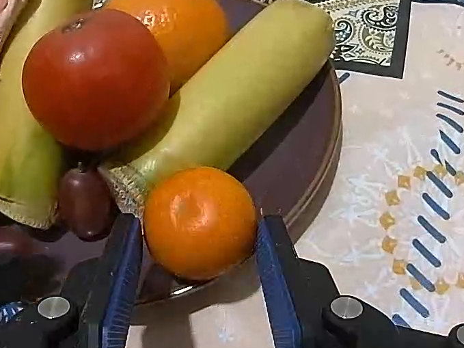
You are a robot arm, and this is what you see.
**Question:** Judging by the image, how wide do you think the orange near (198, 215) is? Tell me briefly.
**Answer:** Around 3.2 centimeters, I'd say.

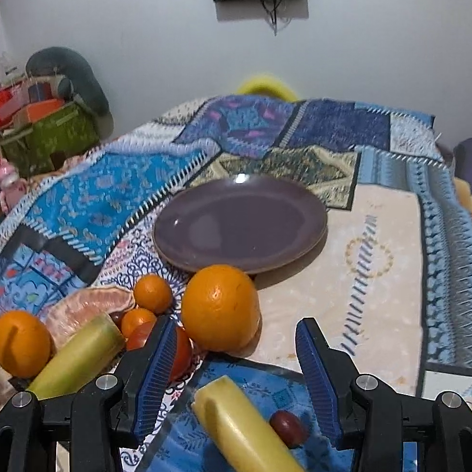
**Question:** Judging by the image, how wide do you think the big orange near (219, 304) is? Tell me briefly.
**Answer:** Around 5.7 centimeters, I'd say.

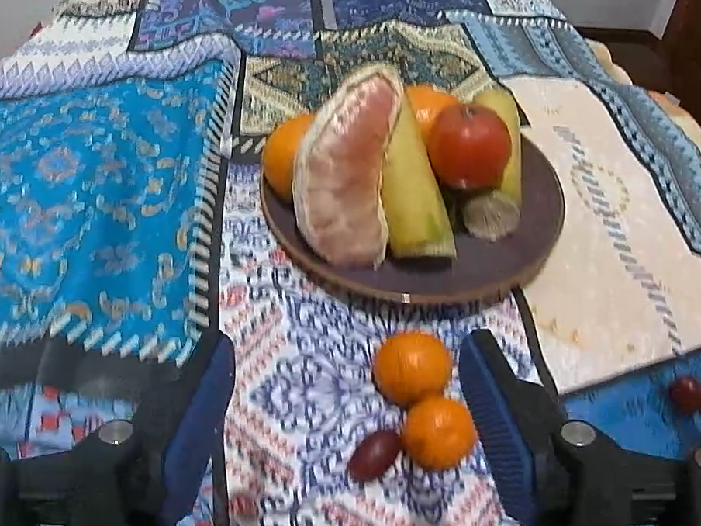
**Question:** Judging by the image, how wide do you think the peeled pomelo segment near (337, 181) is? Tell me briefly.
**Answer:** Around 4.4 centimeters, I'd say.

